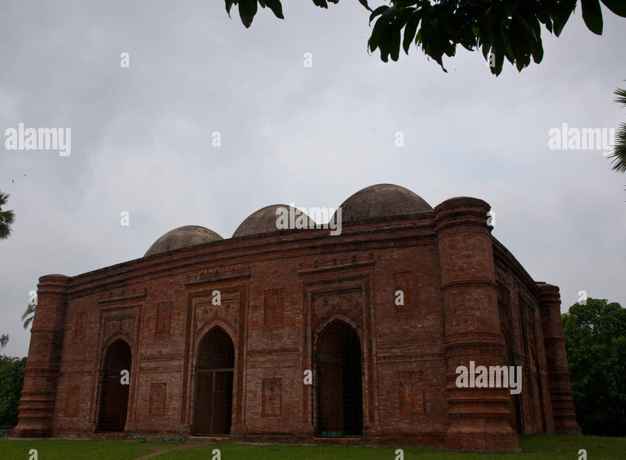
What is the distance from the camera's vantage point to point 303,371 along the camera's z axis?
1367 centimetres

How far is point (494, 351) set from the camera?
11.6 m

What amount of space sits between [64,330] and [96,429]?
3.97 meters

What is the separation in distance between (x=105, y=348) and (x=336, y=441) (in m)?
9.12

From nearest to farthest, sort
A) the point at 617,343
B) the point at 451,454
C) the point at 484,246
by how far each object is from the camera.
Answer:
the point at 451,454 → the point at 484,246 → the point at 617,343

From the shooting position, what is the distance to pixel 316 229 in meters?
14.6

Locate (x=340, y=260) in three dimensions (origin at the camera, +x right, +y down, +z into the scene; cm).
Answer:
(74, 83, 1416)

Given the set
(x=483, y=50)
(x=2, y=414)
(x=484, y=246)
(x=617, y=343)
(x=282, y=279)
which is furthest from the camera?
(x=2, y=414)

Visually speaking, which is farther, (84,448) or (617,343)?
(617,343)

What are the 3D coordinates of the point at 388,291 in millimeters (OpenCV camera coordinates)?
(1908, 1576, 13416)

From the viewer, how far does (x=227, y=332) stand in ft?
50.2

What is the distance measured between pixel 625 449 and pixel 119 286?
1546cm

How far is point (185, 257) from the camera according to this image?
652 inches

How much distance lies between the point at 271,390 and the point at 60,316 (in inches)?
379

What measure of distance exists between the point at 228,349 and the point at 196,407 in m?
2.04

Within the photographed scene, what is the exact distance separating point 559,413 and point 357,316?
34.5 feet

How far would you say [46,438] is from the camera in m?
17.6

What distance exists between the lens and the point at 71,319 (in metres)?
18.9

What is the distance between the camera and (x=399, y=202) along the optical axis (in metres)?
16.2

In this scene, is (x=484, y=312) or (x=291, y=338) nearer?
(x=484, y=312)

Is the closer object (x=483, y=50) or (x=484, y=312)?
(x=483, y=50)

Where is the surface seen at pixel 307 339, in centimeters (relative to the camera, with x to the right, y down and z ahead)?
(-15, 290, 1393)

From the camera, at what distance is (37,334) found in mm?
18620
